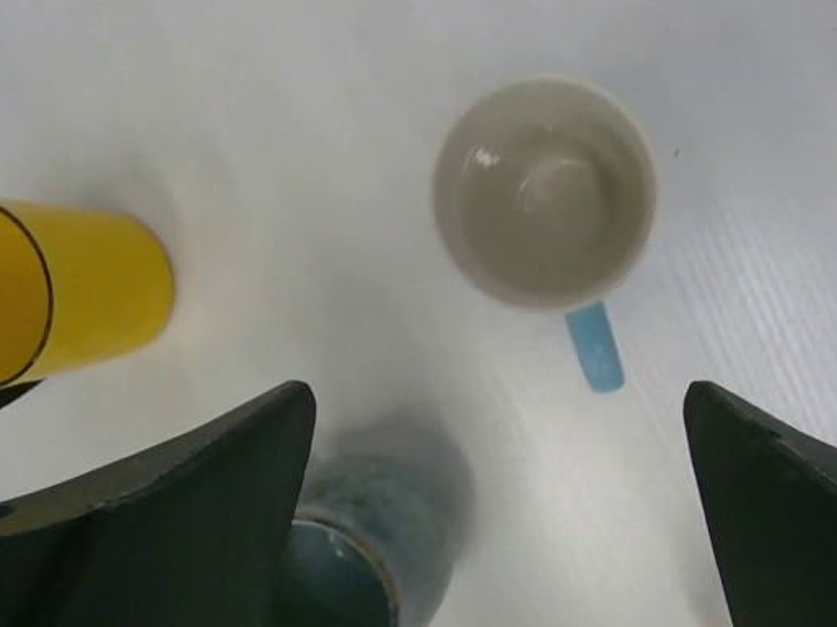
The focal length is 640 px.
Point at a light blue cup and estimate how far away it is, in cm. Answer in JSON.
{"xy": [543, 186], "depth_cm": 31.9}
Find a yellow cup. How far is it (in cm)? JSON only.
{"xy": [80, 277], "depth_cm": 29.2}
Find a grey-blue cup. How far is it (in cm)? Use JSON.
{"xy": [370, 552], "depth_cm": 26.2}
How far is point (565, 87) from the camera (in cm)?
22.5
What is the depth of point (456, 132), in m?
0.23
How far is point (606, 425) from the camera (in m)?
0.33
